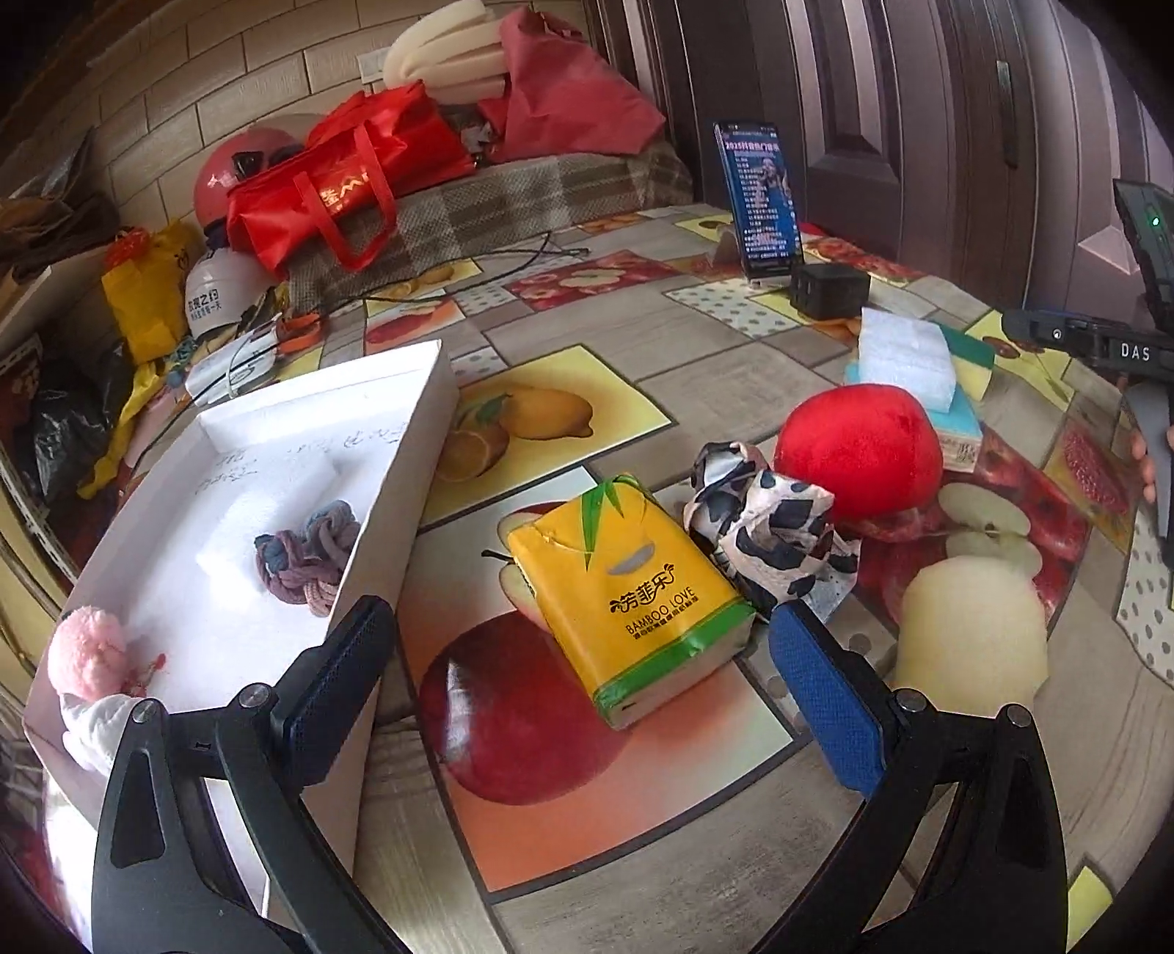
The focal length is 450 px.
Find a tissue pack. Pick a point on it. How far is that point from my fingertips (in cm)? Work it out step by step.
Where the fingertips would meet: pixel (580, 598), depth ≈ 13.1 cm
Tissue pack: pixel (630, 595), depth ≈ 13.1 cm
Forward = object depth − fingertip depth = 13.1 − 13.1 = 0.0 cm
Right of the fingertips ≈ 1.5 cm
Down from the fingertips ≈ -0.1 cm
Straight-line distance = √(forward² + right² + down²) = √(0.0² + 1.5² + (-0.1)²) = 1.5 cm
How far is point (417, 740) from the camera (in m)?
0.13
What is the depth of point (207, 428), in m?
0.29
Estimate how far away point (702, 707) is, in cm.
12.7
